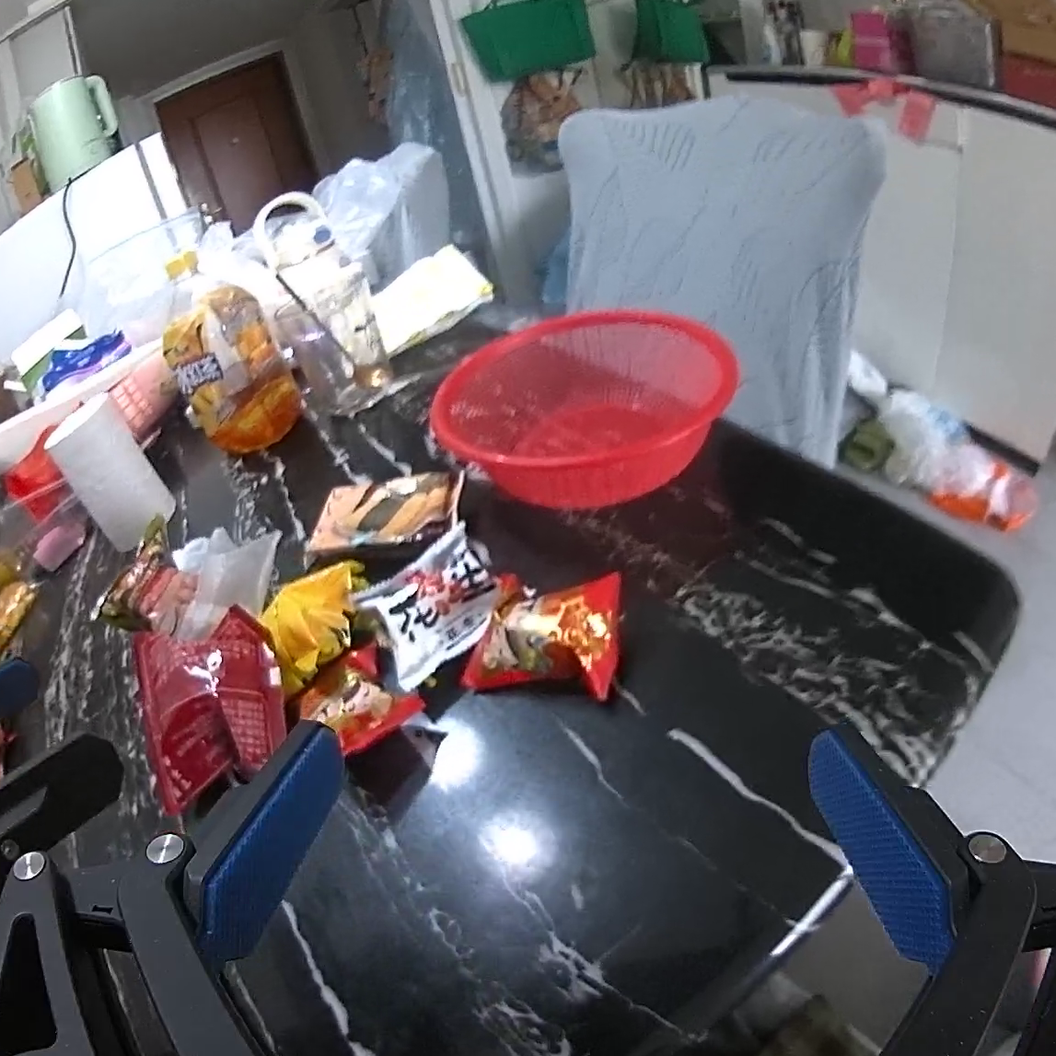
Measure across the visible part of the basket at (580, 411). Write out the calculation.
True size ≈ 16.3 cm
Edge pixels: (436, 435), (736, 385)
Size in the image = √((736 − 436)² + (435 − 385)²) = 304 px
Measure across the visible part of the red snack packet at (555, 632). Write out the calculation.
True size ≈ 5.4 cm
Edge pixels: (490, 627), (619, 638)
Size in the image = √((619 − 490)² + (638 − 627)²) = 129 px
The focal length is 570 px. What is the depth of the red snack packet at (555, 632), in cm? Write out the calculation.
Distance = focal length × true size ÷ size in the image = 570 × 5.4 ÷ 129 = 23.9 cm
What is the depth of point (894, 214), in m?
1.097
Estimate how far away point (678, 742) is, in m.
0.217
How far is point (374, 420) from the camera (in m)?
0.446
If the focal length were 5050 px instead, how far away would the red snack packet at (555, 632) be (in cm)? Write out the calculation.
Distance = focal length × true size ÷ size in the image = 5050 × 5.4 ÷ 129 = 211.4 cm
